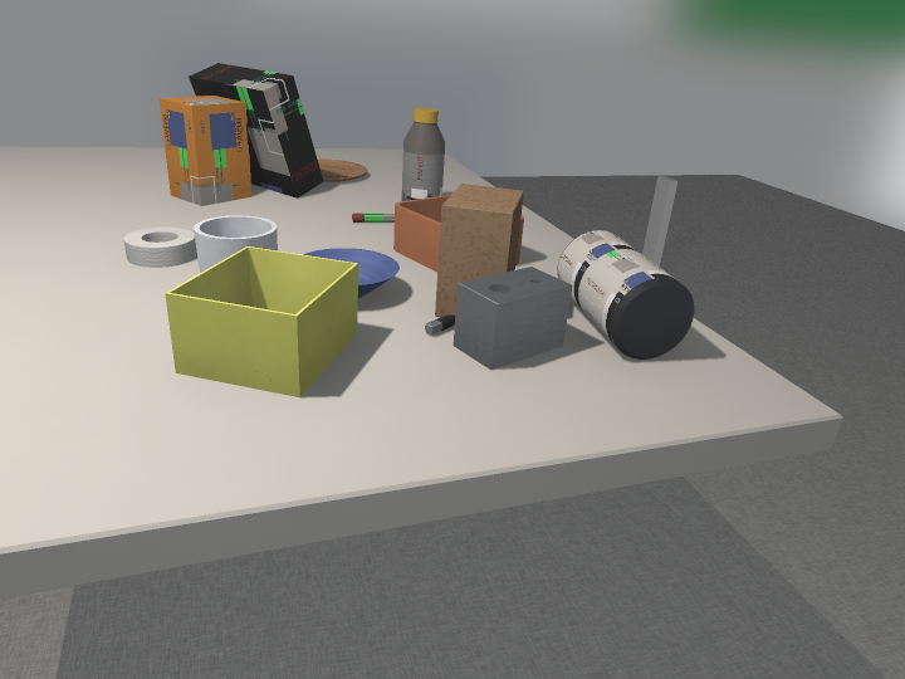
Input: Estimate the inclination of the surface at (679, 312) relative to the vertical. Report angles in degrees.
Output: 0
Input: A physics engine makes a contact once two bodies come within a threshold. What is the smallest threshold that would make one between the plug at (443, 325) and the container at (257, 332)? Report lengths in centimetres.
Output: 5
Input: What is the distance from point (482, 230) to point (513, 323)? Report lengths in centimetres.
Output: 9
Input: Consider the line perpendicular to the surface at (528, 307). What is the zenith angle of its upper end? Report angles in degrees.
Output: 90
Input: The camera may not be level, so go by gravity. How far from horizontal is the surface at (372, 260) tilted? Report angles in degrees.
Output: 41
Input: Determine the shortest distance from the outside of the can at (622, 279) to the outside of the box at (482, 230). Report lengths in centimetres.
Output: 4
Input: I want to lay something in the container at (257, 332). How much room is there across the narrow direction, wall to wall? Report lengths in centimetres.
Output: 9
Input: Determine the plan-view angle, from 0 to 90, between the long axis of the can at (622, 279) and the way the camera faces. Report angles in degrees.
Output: 14
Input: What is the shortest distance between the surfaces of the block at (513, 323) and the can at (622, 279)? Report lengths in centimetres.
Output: 2
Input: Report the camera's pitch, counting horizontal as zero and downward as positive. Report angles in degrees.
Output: 26
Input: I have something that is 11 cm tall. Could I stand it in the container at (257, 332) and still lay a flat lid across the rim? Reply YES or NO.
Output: NO
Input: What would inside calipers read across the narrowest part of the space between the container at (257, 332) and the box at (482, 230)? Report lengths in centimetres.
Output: 7
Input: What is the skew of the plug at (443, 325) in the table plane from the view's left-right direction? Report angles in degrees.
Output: 50
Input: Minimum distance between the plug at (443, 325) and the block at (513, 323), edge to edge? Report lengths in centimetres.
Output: 2
